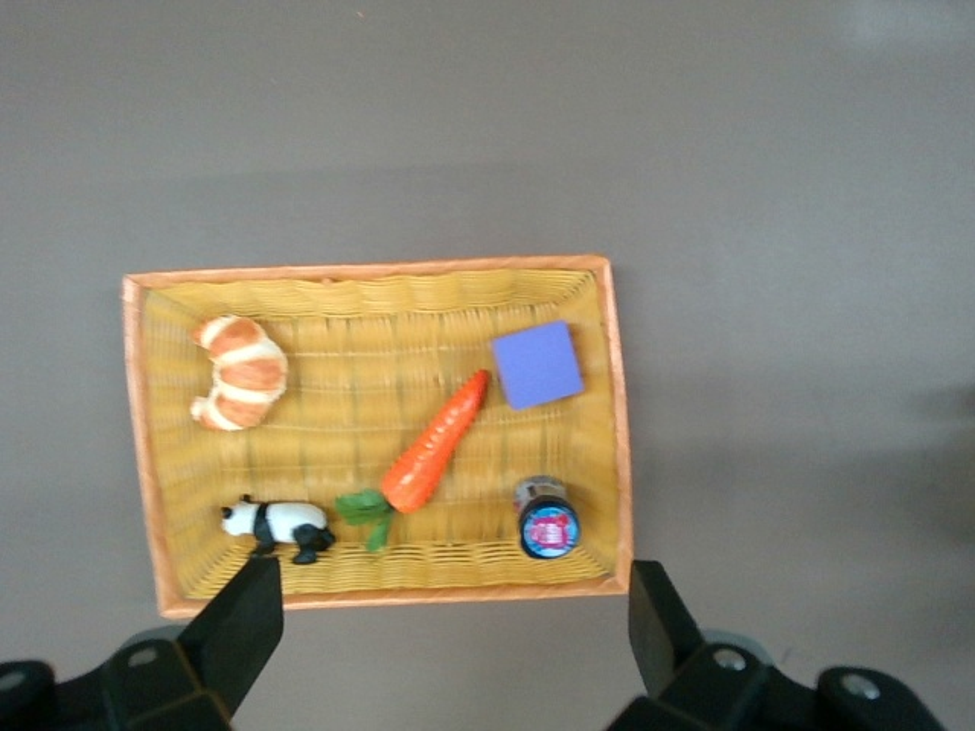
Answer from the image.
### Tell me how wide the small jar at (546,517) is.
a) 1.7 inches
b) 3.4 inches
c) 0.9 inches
a

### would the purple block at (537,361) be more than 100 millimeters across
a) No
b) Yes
a

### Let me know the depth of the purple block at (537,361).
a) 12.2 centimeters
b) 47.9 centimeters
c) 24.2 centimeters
b

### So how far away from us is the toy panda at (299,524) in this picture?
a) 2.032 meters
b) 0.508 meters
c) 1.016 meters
b

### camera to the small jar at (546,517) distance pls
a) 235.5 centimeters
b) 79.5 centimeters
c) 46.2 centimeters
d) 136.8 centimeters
c

